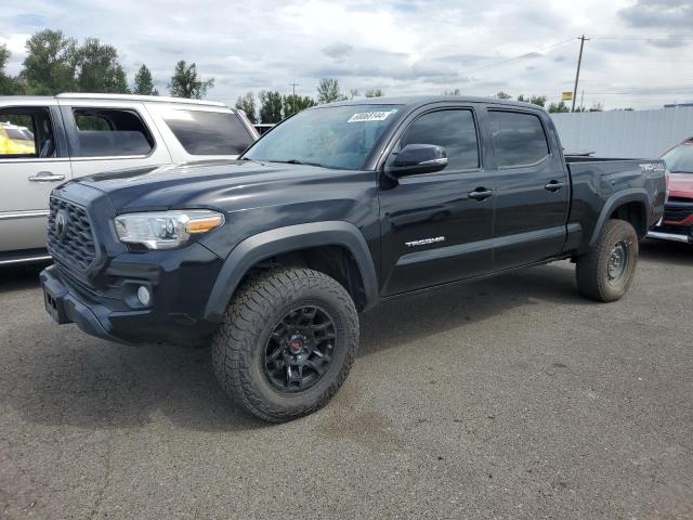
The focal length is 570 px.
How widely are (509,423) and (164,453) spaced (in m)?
1.83

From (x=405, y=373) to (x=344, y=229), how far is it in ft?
3.83

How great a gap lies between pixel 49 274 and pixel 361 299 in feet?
6.36

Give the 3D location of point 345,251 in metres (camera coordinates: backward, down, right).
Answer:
(-3.32, -0.05, 0.00)

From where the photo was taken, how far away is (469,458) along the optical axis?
109 inches

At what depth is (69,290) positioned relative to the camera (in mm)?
3186

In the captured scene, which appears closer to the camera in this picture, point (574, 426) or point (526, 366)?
point (574, 426)

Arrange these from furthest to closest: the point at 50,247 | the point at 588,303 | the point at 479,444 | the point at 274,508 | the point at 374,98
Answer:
the point at 588,303, the point at 374,98, the point at 50,247, the point at 479,444, the point at 274,508

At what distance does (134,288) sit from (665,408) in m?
3.03

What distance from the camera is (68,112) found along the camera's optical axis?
18.7 ft

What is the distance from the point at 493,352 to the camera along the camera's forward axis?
4.14 metres

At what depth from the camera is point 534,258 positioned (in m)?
4.57

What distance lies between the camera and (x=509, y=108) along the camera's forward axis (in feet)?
14.7

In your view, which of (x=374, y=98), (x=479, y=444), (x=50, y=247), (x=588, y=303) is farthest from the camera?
(x=588, y=303)

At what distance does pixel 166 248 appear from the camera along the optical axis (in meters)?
2.72

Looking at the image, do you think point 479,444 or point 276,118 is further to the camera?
point 276,118

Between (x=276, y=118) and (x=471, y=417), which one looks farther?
(x=276, y=118)

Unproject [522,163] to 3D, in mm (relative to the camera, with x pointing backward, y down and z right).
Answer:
(-4430, -759, 1377)

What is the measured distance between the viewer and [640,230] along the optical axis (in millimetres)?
5680

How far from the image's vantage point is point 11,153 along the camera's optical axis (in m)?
5.59

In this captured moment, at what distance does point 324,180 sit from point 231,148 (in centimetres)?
372

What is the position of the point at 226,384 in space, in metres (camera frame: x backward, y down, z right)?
(-2.92, 0.64, -0.62)

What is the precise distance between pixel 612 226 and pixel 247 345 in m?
3.84
